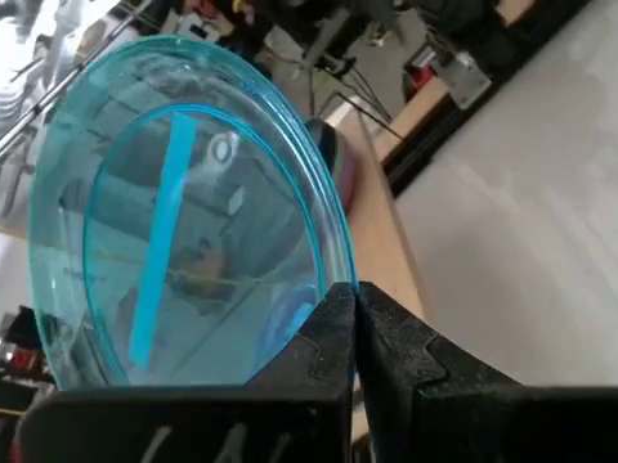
Is point (520, 360) less than 20 cm away from where the picture was taken?
Answer: No.
Tell me which of point (50, 306) and point (518, 355) sits nearer to the lens.
Answer: Point (50, 306).
What distance is point (455, 243) from the camera at? I need it in centimeters. No need to be exact.
Answer: 48 cm.
Of point (488, 190) and point (142, 265), is the latter farther from the camera?
Answer: No.
